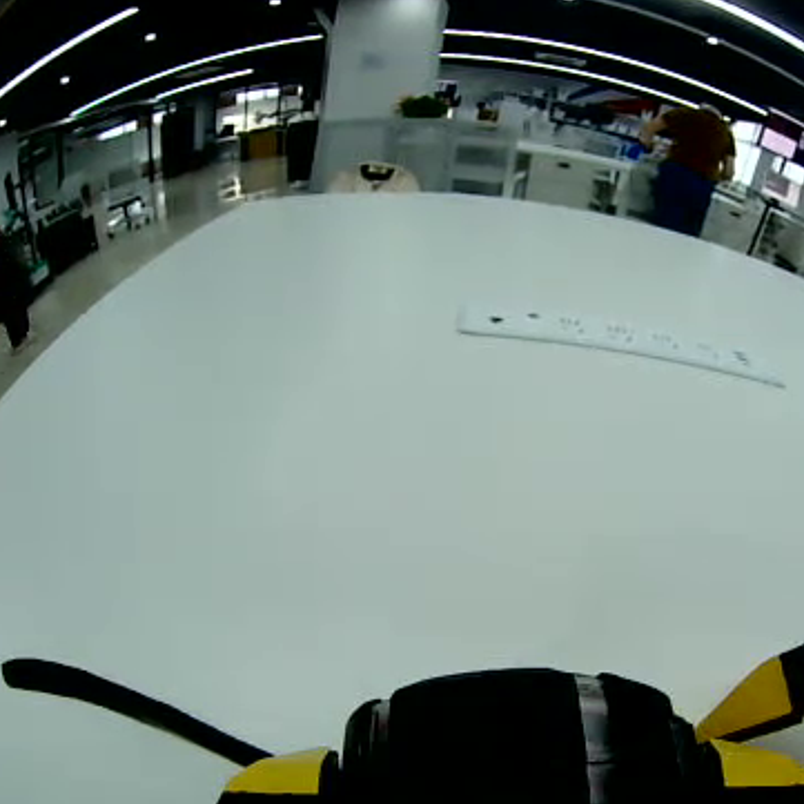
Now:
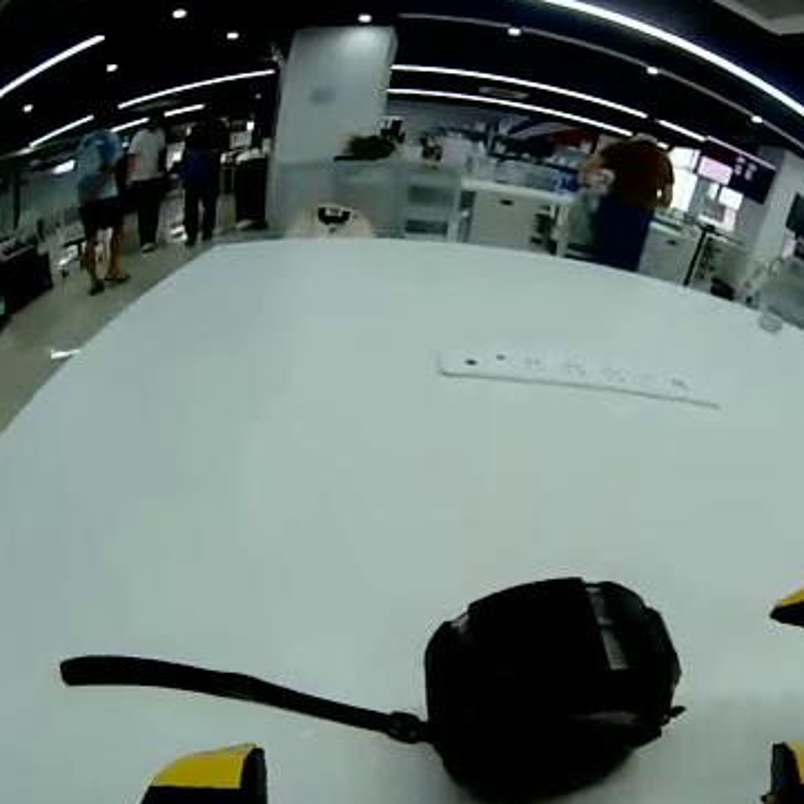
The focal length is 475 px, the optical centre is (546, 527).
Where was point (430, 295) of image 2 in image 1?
[464, 249]
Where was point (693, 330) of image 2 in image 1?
[756, 301]
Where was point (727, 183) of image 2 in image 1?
[791, 157]
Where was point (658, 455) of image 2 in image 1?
[711, 441]
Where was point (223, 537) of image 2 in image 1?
[180, 526]
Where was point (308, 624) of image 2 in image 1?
[254, 642]
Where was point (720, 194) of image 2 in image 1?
[784, 168]
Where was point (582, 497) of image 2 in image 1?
[613, 491]
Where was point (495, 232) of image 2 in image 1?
[551, 195]
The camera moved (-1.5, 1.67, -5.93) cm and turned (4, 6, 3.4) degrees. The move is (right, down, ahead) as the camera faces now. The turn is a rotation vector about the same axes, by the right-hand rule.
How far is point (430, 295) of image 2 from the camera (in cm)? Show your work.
Match in image 1: (464, 249)
Lens distortion: too large to triangulate
Depth by eye ≈ 54.3 cm
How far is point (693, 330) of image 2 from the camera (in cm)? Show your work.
Match in image 1: (756, 301)
Lens distortion: too large to triangulate
Depth by eye ≈ 70.4 cm
